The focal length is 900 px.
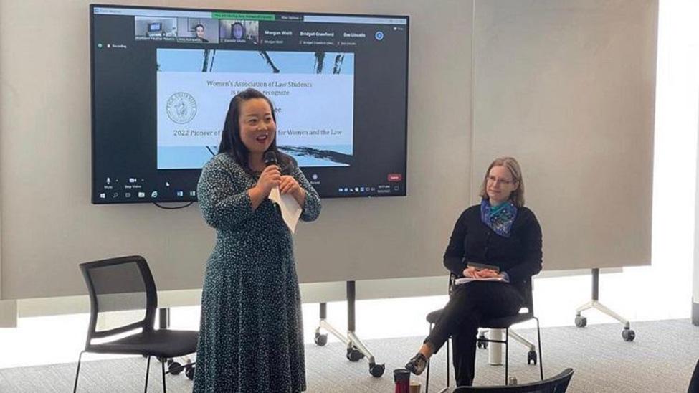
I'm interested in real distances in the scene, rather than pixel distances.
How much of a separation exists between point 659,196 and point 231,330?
13.4 feet

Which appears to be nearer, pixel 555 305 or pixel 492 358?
pixel 492 358

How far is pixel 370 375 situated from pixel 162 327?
4.15ft

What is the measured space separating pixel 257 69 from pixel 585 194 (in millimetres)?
2327

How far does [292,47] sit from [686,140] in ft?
10.2

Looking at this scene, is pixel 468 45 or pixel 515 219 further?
pixel 468 45

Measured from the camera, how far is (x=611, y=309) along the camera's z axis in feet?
20.6

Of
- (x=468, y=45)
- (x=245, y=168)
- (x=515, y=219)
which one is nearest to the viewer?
(x=245, y=168)

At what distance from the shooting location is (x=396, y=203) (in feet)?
17.8

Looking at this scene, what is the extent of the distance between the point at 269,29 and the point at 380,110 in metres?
0.79

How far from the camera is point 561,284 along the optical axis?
20.4 ft

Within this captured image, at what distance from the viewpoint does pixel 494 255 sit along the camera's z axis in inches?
180

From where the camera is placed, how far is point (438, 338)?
4.34 metres

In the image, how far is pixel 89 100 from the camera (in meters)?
4.74

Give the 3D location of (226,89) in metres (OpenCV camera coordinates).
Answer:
(-0.66, -0.58, 4.89)

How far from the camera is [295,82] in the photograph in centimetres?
501

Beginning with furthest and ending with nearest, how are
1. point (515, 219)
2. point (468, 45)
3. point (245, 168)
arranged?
point (468, 45) > point (515, 219) > point (245, 168)

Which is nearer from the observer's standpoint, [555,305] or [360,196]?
[360,196]

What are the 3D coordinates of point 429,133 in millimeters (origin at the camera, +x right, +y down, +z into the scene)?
(484, -378, 5457)

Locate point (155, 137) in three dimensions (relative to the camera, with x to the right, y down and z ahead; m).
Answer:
(-1.03, -0.31, 4.79)

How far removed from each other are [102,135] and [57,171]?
1.01 feet

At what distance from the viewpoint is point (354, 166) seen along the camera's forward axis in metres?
5.19

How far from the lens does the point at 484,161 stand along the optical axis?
559 centimetres
